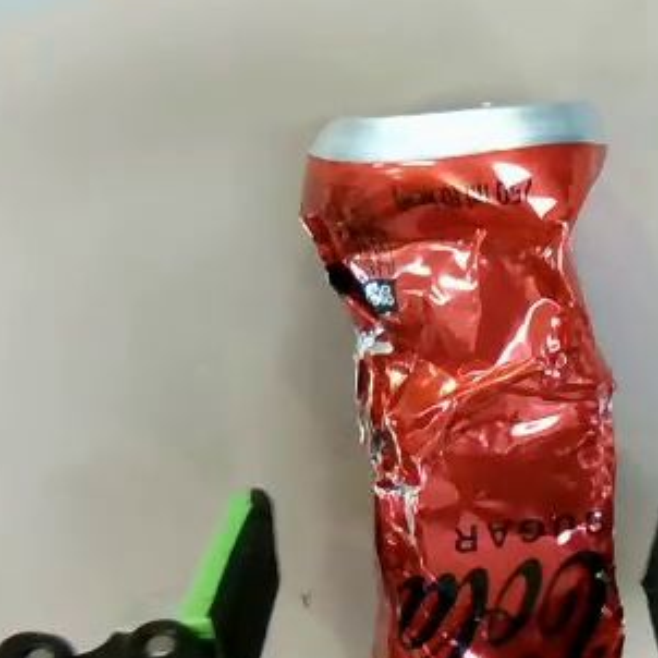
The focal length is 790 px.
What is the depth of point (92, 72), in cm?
15.7
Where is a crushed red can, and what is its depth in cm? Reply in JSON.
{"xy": [439, 216], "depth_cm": 11.8}
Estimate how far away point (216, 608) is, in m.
0.116
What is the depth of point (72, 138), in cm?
15.9
